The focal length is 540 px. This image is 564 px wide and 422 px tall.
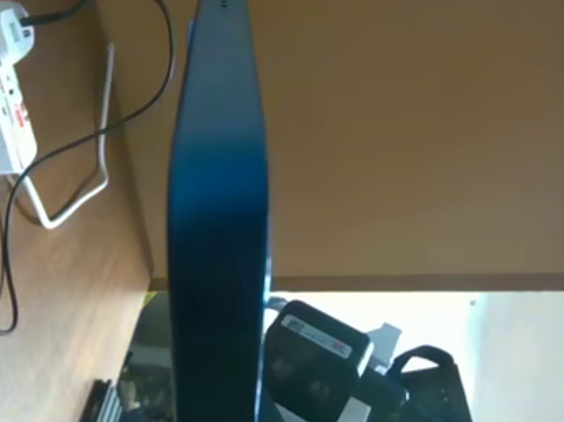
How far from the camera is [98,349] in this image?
2.331 feet

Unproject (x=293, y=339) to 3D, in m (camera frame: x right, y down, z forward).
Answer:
(0.004, 0.055, 0.233)

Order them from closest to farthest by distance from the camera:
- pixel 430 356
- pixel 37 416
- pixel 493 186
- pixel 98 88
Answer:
pixel 430 356 → pixel 37 416 → pixel 98 88 → pixel 493 186

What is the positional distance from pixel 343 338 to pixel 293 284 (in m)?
0.755

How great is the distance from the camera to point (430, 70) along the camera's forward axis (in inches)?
32.28

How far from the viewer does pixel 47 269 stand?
580 mm

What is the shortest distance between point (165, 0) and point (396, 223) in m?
0.512

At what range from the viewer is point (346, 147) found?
873 mm

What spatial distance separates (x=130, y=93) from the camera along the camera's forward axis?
845 mm

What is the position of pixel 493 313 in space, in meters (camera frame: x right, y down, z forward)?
(1.101, 0.540, 2.949)

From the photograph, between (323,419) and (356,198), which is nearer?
(323,419)

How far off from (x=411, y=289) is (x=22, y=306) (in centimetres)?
67.4

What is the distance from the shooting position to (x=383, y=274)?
984 mm

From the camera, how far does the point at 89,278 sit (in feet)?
2.285

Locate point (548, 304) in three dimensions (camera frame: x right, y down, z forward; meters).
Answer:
(1.367, 0.488, 2.927)

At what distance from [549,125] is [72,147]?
0.696 meters

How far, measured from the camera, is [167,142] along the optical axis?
908 mm

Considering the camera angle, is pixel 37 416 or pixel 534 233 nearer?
pixel 37 416

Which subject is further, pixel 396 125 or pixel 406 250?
pixel 406 250

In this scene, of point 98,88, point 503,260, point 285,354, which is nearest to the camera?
point 285,354

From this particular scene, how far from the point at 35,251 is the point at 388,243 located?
598mm

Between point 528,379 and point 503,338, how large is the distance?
0.330 metres

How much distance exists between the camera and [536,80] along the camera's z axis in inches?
32.57
